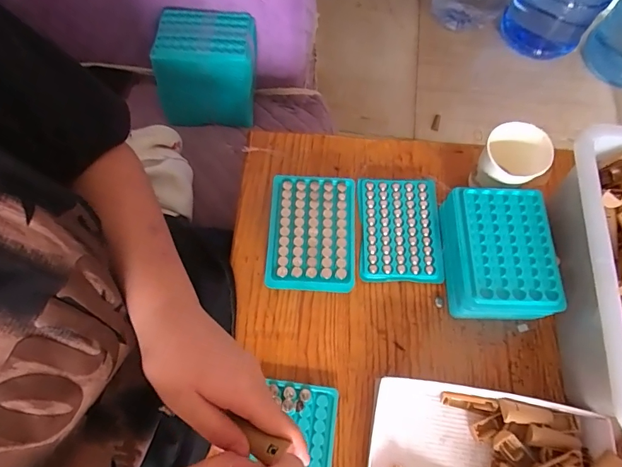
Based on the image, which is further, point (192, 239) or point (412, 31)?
point (412, 31)

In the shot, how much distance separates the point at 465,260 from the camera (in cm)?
39.5

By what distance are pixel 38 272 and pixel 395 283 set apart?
33.4cm

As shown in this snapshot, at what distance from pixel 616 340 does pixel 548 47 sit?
4.118 ft

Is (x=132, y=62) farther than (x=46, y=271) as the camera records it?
Yes

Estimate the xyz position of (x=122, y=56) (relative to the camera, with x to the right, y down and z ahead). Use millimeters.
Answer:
(-296, -278, 629)

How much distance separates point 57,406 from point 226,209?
0.395m

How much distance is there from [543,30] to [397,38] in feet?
1.606

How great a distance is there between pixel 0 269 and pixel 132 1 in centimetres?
50.8

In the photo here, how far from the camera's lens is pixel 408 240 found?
0.456m

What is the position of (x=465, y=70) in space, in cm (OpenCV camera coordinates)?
(48.3, -50.8, 124.8)

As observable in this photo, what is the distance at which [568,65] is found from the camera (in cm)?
119.7

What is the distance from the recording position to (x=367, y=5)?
1312 millimetres

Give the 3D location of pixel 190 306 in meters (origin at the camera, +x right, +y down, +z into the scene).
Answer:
(-0.092, 0.055, 0.303)

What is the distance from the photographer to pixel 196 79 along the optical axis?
1.807 ft

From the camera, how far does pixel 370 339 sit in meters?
0.428

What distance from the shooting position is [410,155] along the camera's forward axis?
19.96 inches

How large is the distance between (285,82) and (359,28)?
82.8cm

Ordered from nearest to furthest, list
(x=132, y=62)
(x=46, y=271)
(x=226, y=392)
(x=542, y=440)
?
1. (x=46, y=271)
2. (x=226, y=392)
3. (x=542, y=440)
4. (x=132, y=62)

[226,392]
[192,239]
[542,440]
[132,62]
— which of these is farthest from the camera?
[132,62]

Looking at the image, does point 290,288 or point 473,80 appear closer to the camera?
point 290,288

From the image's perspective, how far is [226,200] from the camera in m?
0.599

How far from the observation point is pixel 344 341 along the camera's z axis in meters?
0.426
